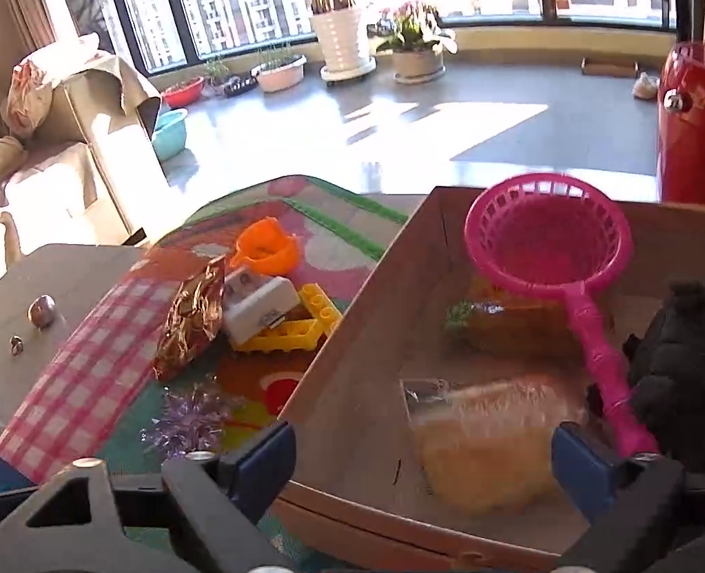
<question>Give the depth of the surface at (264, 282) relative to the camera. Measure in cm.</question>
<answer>In camera coordinates, the surface at (264, 282) has a depth of 32.9 cm.</answer>
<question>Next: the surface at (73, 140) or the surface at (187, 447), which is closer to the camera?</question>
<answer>In this photo, of the surface at (73, 140) and the surface at (187, 447), the one closer to the camera is the surface at (187, 447).</answer>
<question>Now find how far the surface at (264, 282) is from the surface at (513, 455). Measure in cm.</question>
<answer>The direct distance between the surface at (513, 455) and the surface at (264, 282) works out to 19.8 cm.</answer>
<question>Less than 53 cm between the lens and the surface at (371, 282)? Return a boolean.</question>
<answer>true</answer>
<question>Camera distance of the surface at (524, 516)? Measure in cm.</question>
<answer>Along the camera's viewing axis, the surface at (524, 516) is 19.4 cm out.</answer>
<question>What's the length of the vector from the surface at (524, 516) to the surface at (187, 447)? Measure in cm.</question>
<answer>The distance of the surface at (524, 516) from the surface at (187, 447) is about 18.5 cm.</answer>
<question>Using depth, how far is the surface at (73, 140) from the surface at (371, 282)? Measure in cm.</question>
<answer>In the real scene, the surface at (73, 140) and the surface at (371, 282) are separated by 159.0 cm, point to point.</answer>
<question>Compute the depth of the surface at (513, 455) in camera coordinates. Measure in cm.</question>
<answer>The photo places the surface at (513, 455) at a depth of 18.6 cm.</answer>
